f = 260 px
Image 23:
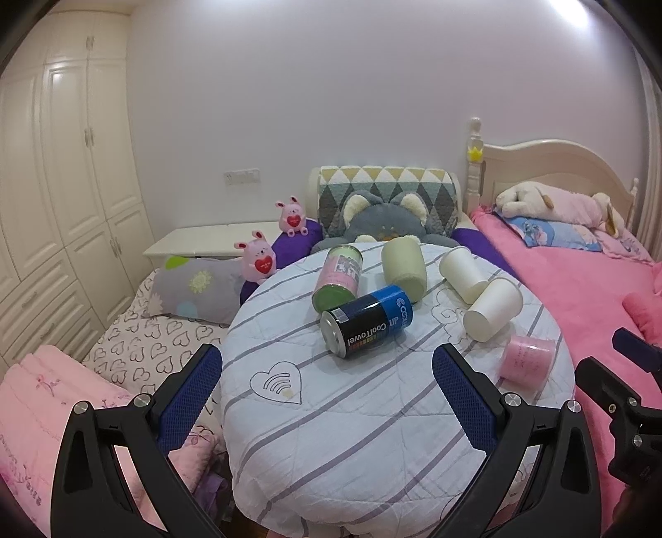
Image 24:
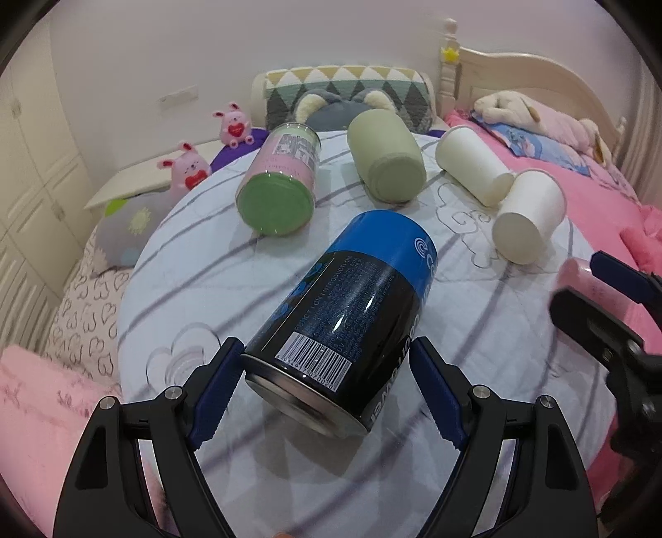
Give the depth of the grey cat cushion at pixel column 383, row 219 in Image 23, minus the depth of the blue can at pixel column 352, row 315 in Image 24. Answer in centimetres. 89.7 centimeters
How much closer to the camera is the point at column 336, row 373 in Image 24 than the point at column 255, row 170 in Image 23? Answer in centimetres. 123.7 centimeters
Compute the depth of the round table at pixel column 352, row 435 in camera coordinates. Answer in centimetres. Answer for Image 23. 21.7 centimeters
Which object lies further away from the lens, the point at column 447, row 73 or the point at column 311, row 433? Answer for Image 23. the point at column 447, row 73
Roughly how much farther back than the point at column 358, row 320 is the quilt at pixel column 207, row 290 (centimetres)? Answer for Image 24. 8.8 centimeters
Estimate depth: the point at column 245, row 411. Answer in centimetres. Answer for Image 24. 12.4 centimeters
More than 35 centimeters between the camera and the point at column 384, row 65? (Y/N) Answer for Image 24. Y
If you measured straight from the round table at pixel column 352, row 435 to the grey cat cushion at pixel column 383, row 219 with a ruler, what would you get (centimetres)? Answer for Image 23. 88.1 centimeters
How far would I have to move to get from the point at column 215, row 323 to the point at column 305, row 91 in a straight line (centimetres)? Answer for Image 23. 117.1 centimeters
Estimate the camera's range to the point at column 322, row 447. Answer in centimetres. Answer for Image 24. 11.0 centimeters
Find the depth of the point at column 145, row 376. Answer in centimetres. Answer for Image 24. 13.4 centimeters
